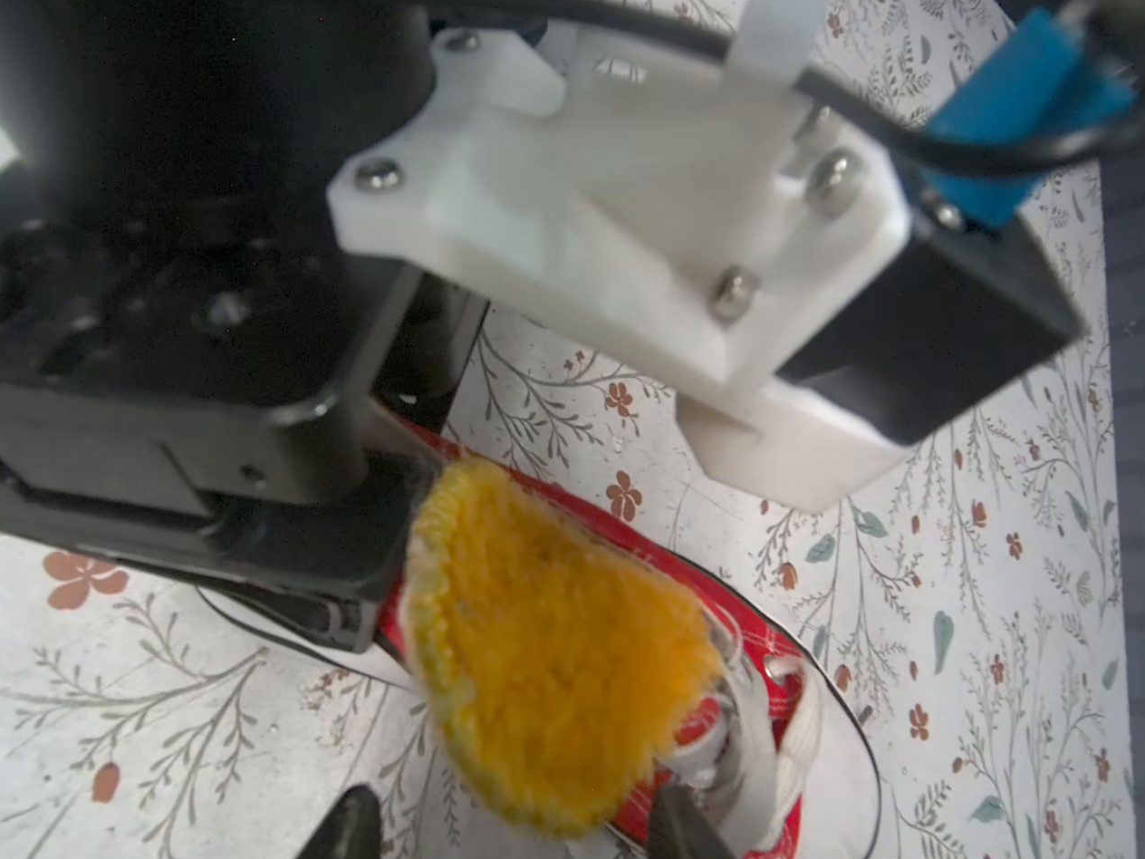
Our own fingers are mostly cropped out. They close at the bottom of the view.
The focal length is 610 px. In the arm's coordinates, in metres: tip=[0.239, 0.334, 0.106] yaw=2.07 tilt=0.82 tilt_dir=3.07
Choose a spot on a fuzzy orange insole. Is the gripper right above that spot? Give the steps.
Fuzzy orange insole: pixel (555, 679)
Where the gripper would land: (360, 725)
Error right in the picture ≈ -0.003 m
Error up in the picture ≈ 0.022 m
Picture right, in the arm's axes = (cos(yaw), sin(yaw)) = (cos(2.07), sin(2.07)) = (-0.479, 0.878)
Picture up, in the arm's axes = (-sin(yaw), cos(yaw)) = (-0.878, -0.479)
Move = error right * picture right + error up * picture up = -0.003 * (-0.479, 0.878) + 0.022 * (-0.878, -0.479) = (-0.018, -0.013) m
Target = tip + move = (0.239, 0.334) + (-0.018, -0.013) = (0.221, 0.321) m
Distance to move = sqrt((-0.018)^2 + (-0.013)^2) = 0.022 m
Lined up (within 0.02 m)? 0.022 >= 0.02, so no
